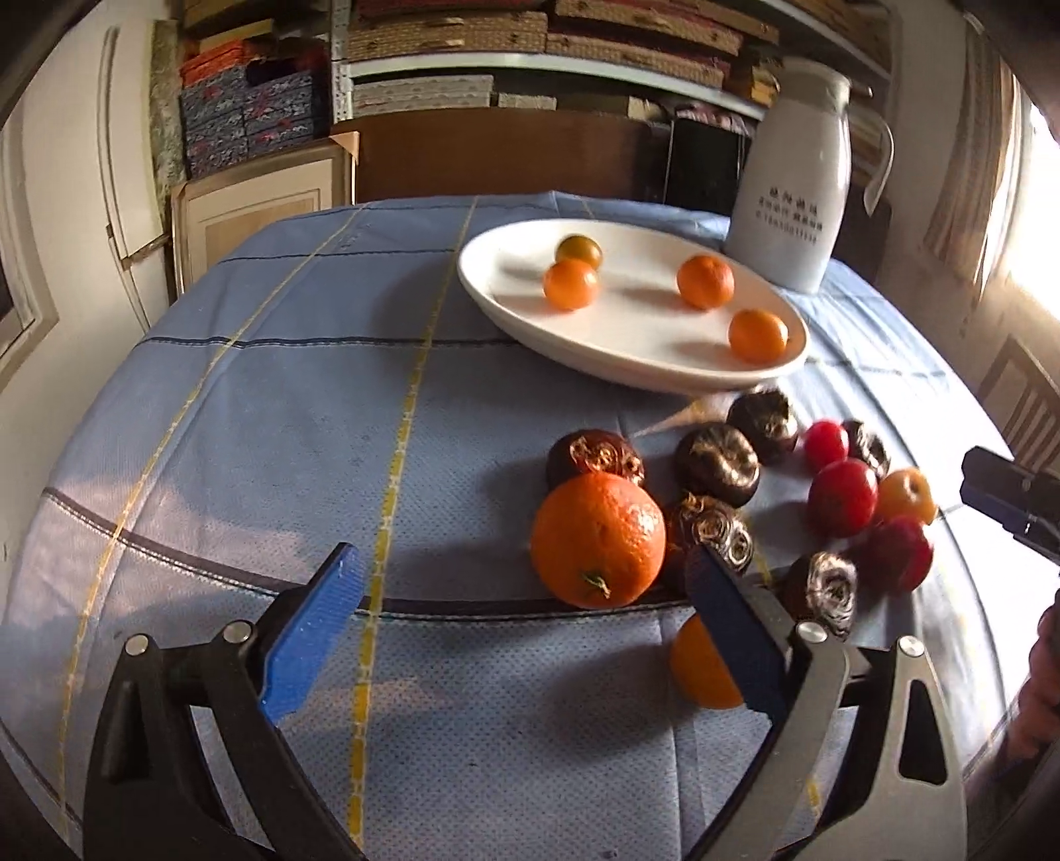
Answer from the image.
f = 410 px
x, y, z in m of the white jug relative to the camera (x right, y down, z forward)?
(0.302, -0.290, 0.307)

